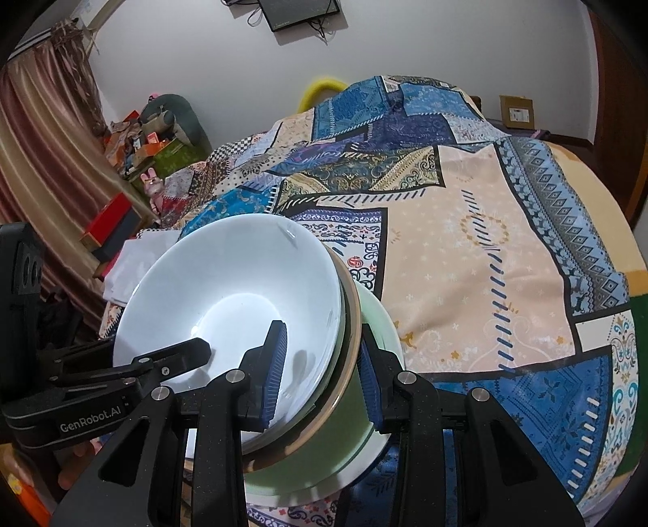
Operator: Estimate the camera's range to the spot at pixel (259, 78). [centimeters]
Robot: 119.1cm.
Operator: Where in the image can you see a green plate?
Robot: (373, 442)
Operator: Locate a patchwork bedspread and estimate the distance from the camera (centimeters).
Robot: (486, 251), 18.5cm
